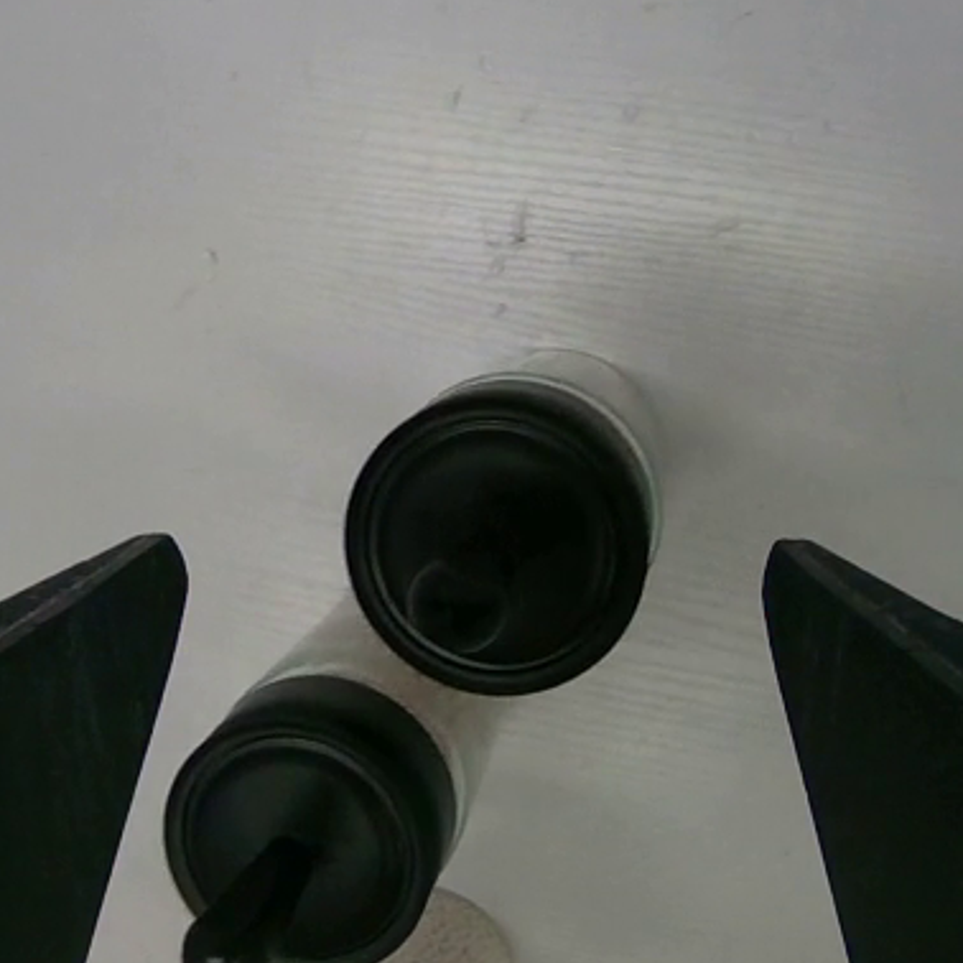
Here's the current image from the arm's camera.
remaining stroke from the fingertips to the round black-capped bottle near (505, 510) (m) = 0.029
